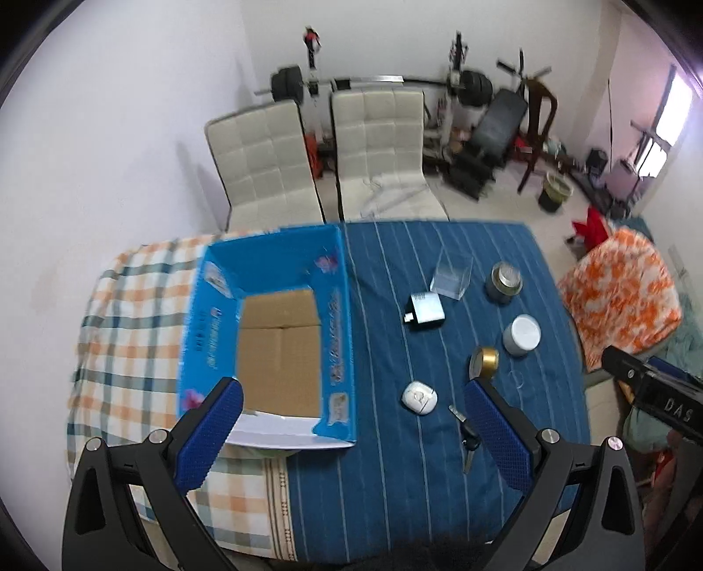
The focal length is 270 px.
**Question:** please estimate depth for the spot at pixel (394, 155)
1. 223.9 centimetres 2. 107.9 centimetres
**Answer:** 2

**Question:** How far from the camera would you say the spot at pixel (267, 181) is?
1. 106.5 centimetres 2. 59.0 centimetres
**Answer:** 1

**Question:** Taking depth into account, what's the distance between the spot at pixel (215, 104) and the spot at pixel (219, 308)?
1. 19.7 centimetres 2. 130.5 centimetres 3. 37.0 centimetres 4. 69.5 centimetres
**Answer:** 2

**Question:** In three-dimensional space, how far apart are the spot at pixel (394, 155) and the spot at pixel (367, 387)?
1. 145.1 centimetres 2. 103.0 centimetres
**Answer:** 2

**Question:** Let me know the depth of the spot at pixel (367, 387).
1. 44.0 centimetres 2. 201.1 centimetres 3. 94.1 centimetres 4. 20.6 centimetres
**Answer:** 1

